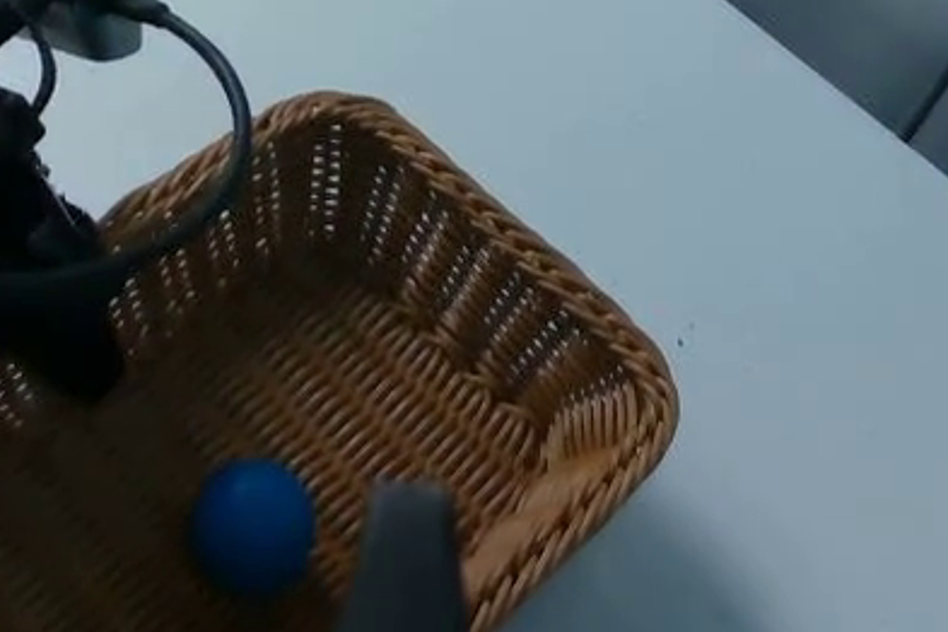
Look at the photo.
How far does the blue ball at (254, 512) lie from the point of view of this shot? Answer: 0.494 metres.
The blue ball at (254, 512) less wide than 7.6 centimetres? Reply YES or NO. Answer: YES.
